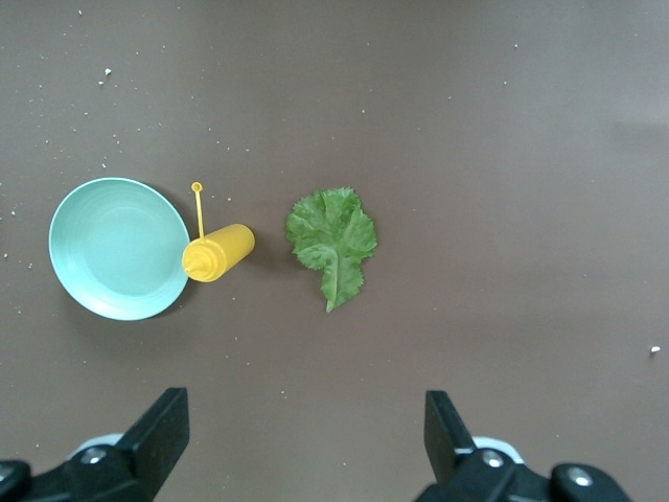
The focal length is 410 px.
Of left or right, which half of the picture lacks the yellow squeeze bottle at (220,250)?
Right
Making a two-panel strip of the leaf and the yellow squeeze bottle at (220,250) arranged as they are in the photo, which panel goes on the right, the yellow squeeze bottle at (220,250) or the leaf?
The leaf
